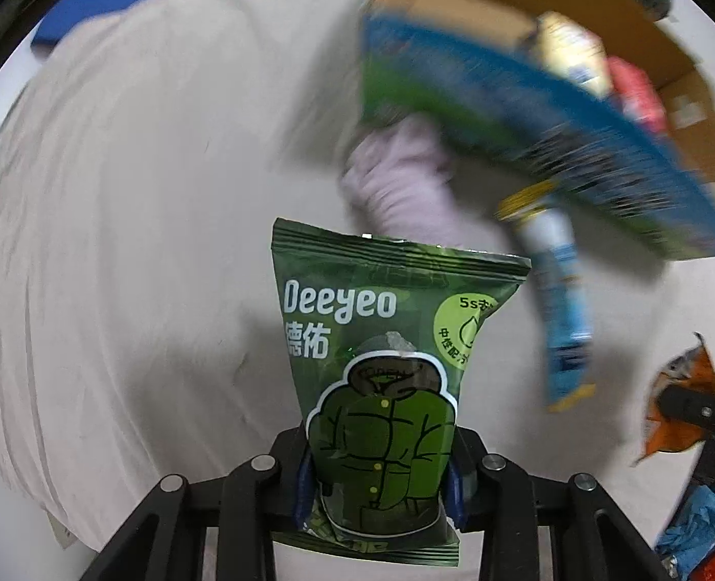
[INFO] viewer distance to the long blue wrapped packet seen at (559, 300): 0.163 meters.
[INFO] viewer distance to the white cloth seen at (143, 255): 0.162 meters.
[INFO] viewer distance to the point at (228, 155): 0.173 meters.
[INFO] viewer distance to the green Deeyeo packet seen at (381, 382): 0.071 meters.
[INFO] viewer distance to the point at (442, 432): 0.070 meters.
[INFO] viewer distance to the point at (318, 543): 0.077 meters.
